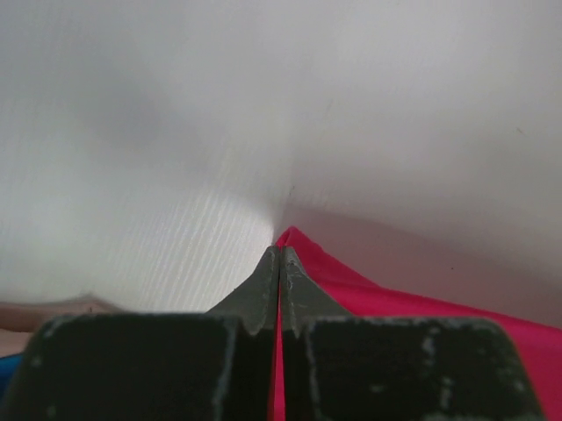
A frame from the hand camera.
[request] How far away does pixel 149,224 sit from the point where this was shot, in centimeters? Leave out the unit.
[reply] 20.1
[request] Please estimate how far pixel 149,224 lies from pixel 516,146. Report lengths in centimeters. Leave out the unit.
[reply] 26.7
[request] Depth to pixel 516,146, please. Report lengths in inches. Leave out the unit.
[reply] 9.8
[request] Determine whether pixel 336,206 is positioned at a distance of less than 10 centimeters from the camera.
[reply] No
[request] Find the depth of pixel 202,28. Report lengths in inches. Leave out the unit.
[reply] 7.2
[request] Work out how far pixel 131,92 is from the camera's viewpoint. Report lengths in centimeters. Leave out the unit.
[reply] 18.3
